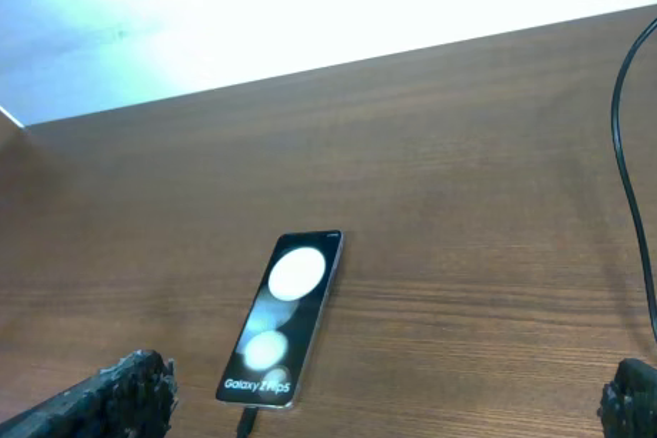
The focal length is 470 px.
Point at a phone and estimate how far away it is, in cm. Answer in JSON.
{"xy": [259, 383], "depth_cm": 35.5}
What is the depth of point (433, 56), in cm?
61.7
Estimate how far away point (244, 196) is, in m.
0.537
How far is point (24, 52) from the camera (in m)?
0.785
